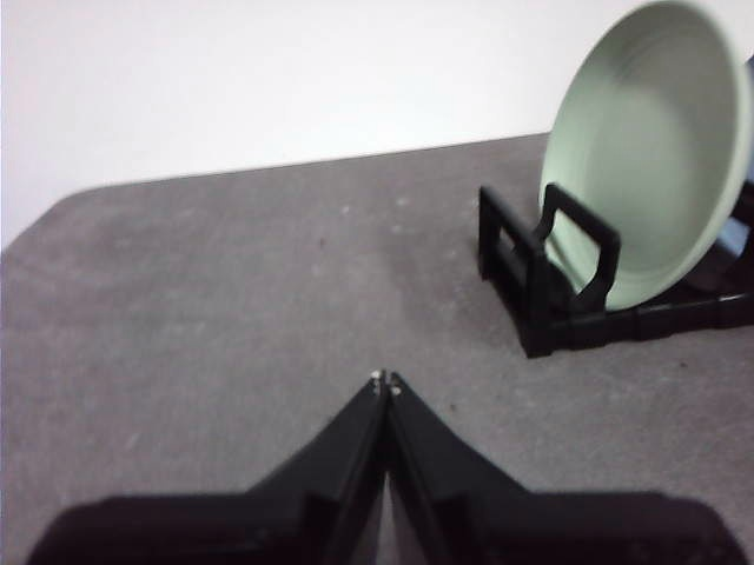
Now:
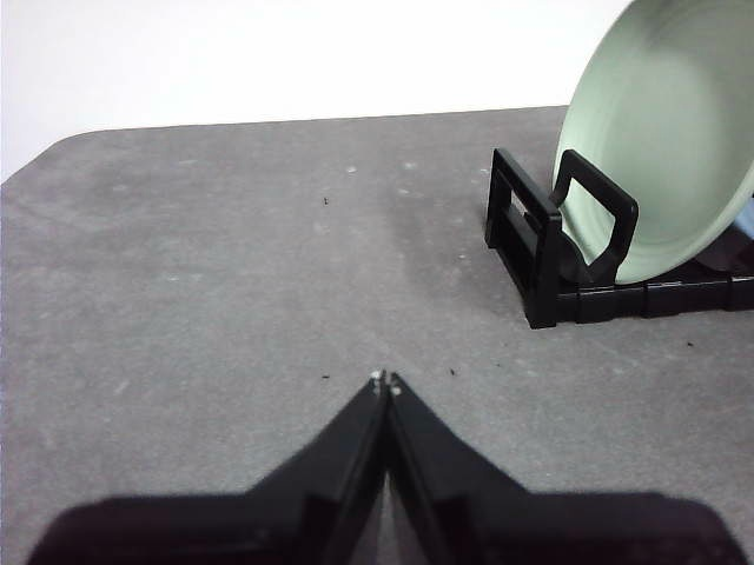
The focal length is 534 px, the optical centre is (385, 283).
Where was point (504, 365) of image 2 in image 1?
[503, 397]
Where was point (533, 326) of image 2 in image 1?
[529, 356]
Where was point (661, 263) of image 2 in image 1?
[647, 288]
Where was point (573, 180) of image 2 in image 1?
[558, 210]
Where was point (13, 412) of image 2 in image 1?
[28, 473]
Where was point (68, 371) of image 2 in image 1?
[80, 428]
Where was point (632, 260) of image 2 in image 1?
[621, 286]
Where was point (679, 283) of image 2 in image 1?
[668, 305]
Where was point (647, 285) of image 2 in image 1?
[637, 310]
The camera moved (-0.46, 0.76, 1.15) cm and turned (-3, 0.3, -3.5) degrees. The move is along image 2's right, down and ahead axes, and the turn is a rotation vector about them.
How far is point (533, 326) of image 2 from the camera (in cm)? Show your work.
In image 1: (529, 356)
Lens distortion: small
Corrected for the turn = (529, 356) rotated by (3, -0.3, 3.5) degrees = (521, 336)
Parallax in x = 521 − 533 = -12 px
Pixels from centre = 521 − 385 = 136 px
Depth = (focal length × move right − pixels from centre × move ahead) ÷ parallax = (534 × (-0.46) − 136 × 1.15) ÷ (-12) = (-245.64 − 156.4) ÷ (-12) = -402.04 ÷ (-12) = 33.5 cm
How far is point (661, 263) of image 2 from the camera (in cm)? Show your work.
In image 1: (647, 288)
Lens distortion: small
Corrected for the turn = (647, 288) rotated by (3, -0.3, 3.5) degrees = (644, 276)
Parallax in x = 644 − 661 = -17 px
Pixels from centre = 644 − 385 = 259 px
Depth = (focal length × move right − pixels from centre × move ahead) ÷ parallax = (534 × (-0.46) − 259 × 1.15) ÷ (-17) = (-245.64 − 297.85) ÷ (-17) = -543.49 ÷ (-17) = 32.0 cm
